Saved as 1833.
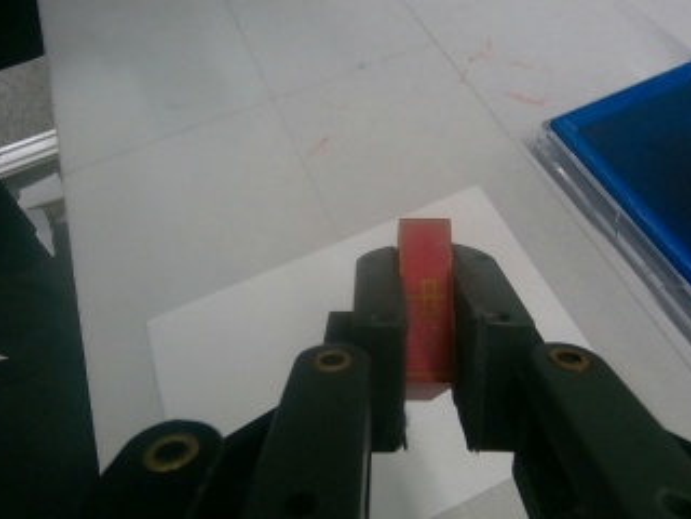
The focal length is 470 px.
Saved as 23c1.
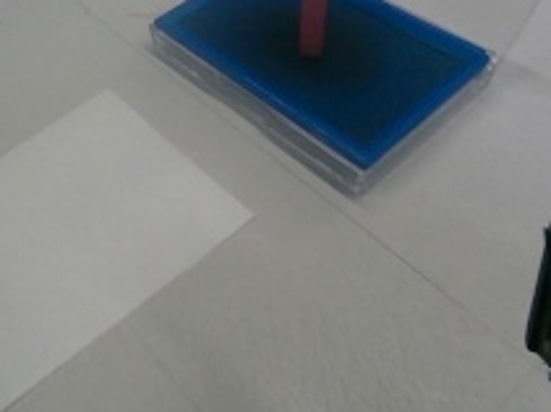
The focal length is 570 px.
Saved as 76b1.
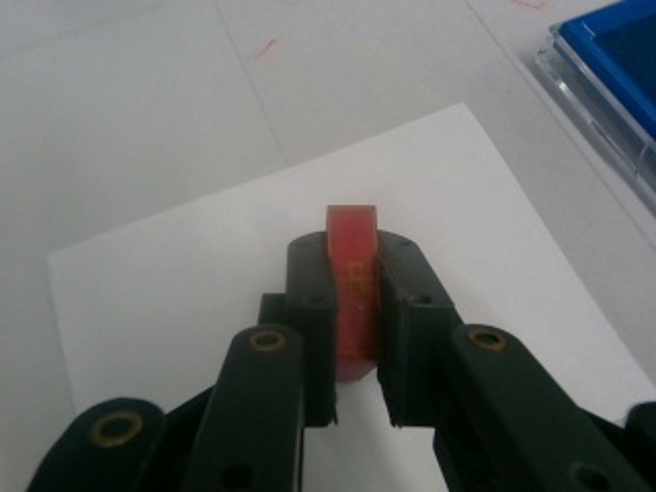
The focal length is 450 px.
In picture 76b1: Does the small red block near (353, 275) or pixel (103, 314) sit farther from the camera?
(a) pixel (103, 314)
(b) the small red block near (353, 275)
a
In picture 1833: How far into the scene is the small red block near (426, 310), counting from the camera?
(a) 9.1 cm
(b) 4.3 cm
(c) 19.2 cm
a
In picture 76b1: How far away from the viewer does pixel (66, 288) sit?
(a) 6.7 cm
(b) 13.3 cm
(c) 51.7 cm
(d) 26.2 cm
b
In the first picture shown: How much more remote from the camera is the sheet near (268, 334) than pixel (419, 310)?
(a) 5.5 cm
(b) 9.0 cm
b
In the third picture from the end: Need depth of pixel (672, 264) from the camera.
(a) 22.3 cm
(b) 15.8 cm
b
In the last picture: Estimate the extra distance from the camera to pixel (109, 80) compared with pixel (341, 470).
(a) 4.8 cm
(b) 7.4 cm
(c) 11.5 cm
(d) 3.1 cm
a
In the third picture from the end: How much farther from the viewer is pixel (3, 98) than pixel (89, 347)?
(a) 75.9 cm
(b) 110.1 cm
b
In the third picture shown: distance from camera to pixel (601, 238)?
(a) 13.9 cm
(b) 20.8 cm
a
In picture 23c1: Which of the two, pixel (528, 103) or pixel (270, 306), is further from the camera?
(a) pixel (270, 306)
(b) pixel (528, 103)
b
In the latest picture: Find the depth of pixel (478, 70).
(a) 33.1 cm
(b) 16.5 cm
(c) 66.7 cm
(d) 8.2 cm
b
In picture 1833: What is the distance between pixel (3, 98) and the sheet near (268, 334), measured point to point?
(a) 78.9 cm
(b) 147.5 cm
b
